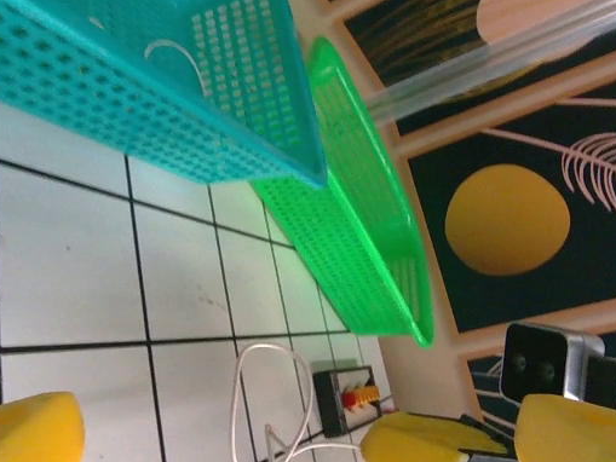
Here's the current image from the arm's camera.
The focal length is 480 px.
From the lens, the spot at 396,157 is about 0.86 m away.
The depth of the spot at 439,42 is 0.75 m.
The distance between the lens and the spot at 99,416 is 0.25 m.
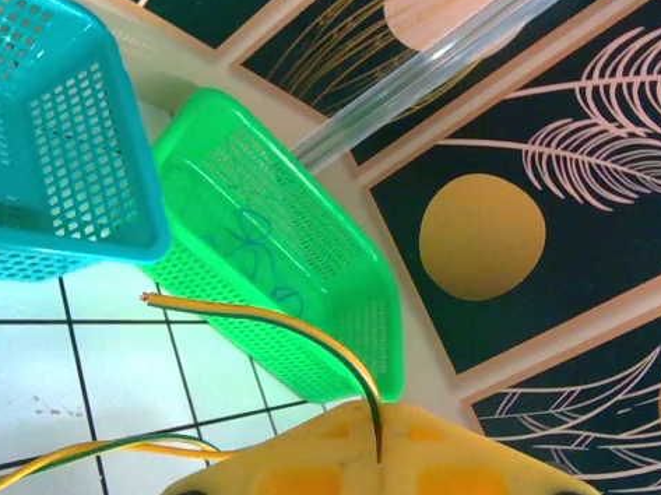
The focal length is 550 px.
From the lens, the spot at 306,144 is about 0.89 m away.
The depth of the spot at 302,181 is 0.71 m.
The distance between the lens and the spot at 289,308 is 0.71 m.
